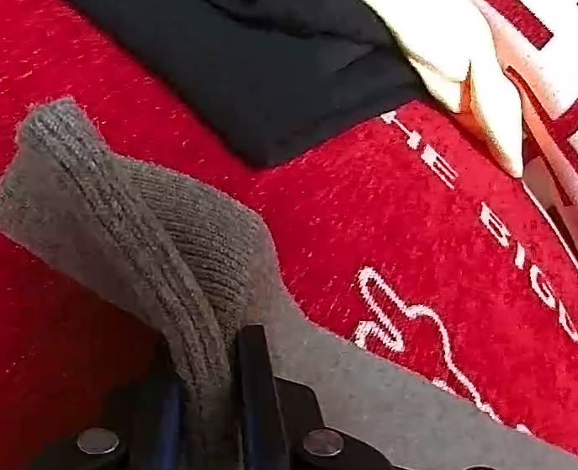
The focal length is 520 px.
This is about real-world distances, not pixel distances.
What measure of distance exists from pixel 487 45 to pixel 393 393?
27.3 centimetres

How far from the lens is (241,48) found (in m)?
0.195

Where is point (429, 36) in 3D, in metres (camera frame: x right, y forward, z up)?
(0.094, 0.310, 0.125)

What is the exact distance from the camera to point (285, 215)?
199mm

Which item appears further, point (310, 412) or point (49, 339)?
point (49, 339)

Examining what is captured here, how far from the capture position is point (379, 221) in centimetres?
23.3

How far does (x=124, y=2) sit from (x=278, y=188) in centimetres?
9.9

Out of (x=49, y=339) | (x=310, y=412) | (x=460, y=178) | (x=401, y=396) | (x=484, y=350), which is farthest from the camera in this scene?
(x=460, y=178)

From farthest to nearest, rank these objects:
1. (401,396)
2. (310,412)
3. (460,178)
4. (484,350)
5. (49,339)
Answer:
(460,178), (484,350), (401,396), (49,339), (310,412)

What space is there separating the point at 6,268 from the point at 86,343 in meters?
0.032

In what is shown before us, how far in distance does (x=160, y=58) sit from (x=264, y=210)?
0.073m

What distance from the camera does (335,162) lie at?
241mm

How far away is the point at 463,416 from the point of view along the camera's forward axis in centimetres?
18.9

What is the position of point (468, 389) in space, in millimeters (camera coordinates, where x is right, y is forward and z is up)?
(78, 208, -66)

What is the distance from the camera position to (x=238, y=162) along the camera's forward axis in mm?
200

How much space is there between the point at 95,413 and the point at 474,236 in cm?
22.3

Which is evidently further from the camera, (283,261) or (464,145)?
(464,145)

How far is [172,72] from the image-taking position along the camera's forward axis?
0.193 meters

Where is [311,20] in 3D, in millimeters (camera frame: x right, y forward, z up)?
(12, 216, 94)

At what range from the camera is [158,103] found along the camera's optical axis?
19.2 cm

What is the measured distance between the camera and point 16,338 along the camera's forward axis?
12.4cm

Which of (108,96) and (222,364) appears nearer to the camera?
(222,364)

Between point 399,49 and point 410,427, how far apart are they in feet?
0.754
